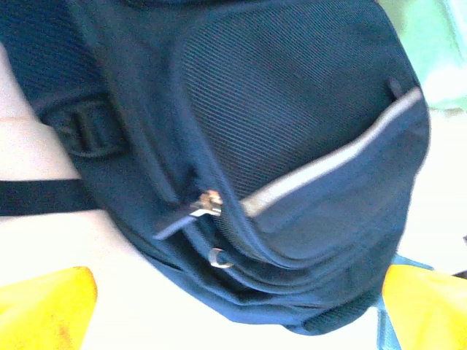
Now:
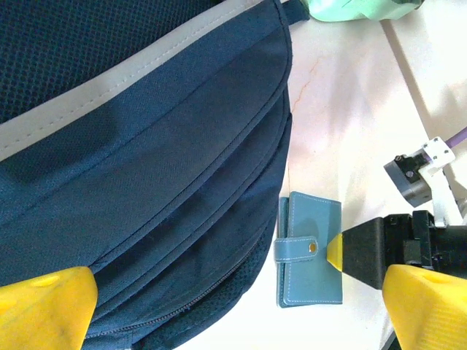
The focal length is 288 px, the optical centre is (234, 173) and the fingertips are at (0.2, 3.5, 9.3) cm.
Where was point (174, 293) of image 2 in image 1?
[339, 289]
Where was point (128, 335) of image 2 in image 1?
[304, 312]
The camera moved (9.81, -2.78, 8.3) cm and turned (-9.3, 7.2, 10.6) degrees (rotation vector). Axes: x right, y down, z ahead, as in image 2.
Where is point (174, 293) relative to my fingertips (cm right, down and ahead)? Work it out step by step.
In image 1: (339, 289)
Lens distortion: small
Corrected for the turn = (339, 289) rotated by (9.3, -7.2, -10.6) degrees = (310, 218)
Shift in x = 310 − 174 = 136 px
Pixels from centre = 310 − 234 = 76 px
Depth = (focal length × move right − pixels from centre × move ahead) ÷ shift = (288 × 9.81 − 76 × 8.3) ÷ 136 = (2825.28 − 630.8) ÷ 136 = 2194.48 ÷ 136 = 16.1 cm
Right of the camera = (x − centre x) × depth ÷ focal length = (174 − 234) × 16.1 ÷ 288 = -3.4 cm
Down from the camera = (y − centre y) × depth ÷ focal length = (293 − 173) × 16.1 ÷ 288 = 6.7 cm
From the fingertips = (right, down, depth) − fingertips = (-3.4, 6.7, 16.1) − (0.2, 3.5, 9.3) = (-3.6, 3.2, 6.8) cm
Between the fingers? no
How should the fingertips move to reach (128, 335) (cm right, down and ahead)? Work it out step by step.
In image 1: (304, 312)
Lens distortion: small
Corrected for the turn = (304, 312) rotated by (9.3, -7.2, -10.6) degrees = (282, 245)
Shift in x = 282 − 128 = 154 px
Pixels from centre = 282 − 234 = 48 px
Depth = (focal length × move right − pixels from centre × move ahead) ÷ shift = (288 × 9.81 − 48 × 8.3) ÷ 154 = (2825.28 − 398.4) ÷ 154 = 2426.88 ÷ 154 = 15.8 cm
Right of the camera = (x − centre x) × depth ÷ focal length = (128 − 234) × 15.8 ÷ 288 = -5.8 cm
Down from the camera = (y − centre y) × depth ÷ focal length = (335 − 173) × 15.8 ÷ 288 = 8.9 cm
From the fingertips = (right, down, depth) − fingertips = (-5.8, 8.9, 15.8) − (0.2, 3.5, 9.3) = (-6.0, 5.4, 6.5) cm
Between the fingers? no
